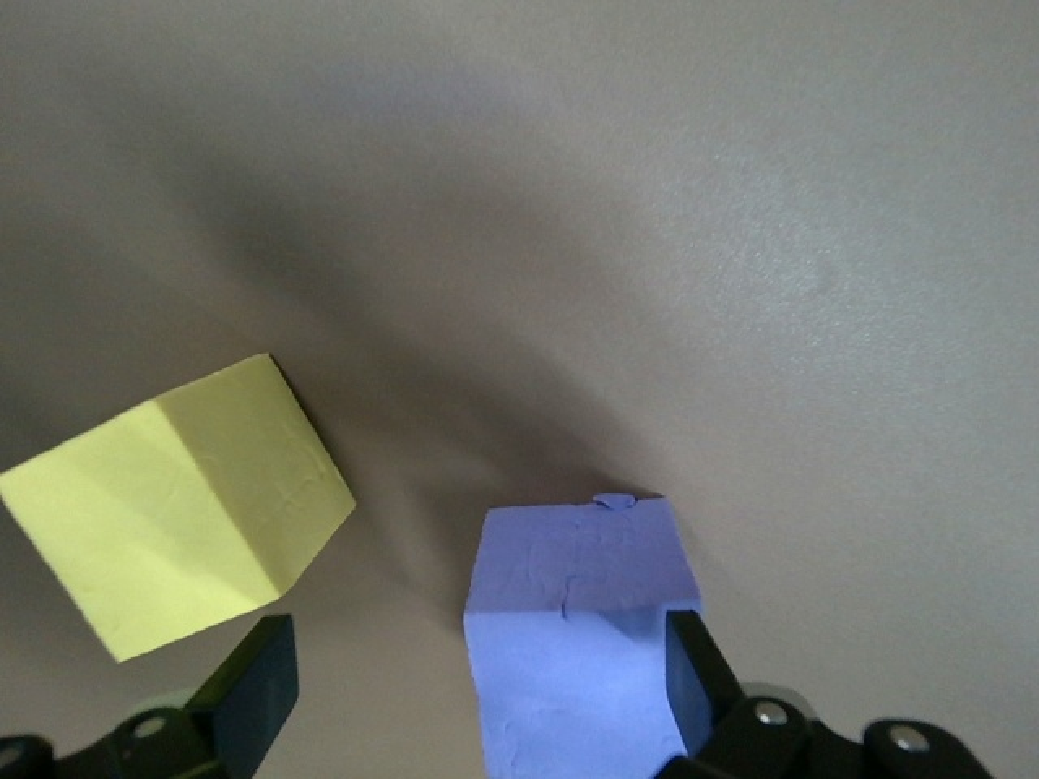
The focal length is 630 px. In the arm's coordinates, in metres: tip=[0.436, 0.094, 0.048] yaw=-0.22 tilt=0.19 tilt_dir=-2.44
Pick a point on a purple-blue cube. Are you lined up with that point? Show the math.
Purple-blue cube: pixel (578, 625)
Going straight down, the gripper lands at: (482, 620)
Gap right in the image: about 0.025 m
Gap up in the image: about 0.006 m
Image right, in the arm's axes = (cos(yaw), sin(yaw)) = (cos(-0.22), sin(-0.22)) = (0.976, -0.218)
Image up, in the arm's axes = (-sin(yaw), cos(yaw)) = (0.218, 0.976)
Move = gap right * image right + gap up * image up = 0.025 * (0.976, -0.218) + 0.006 * (0.218, 0.976) = (0.026, 0.000) m
Goal = tip + move = (0.436, 0.094) + (0.026, 0.000) = (0.462, 0.094) m
Length of the move = sqrt(0.026^2 + 0.000^2) = 0.026 m
Lined up (within 0.02 m)? 0.026 >= 0.02, so no
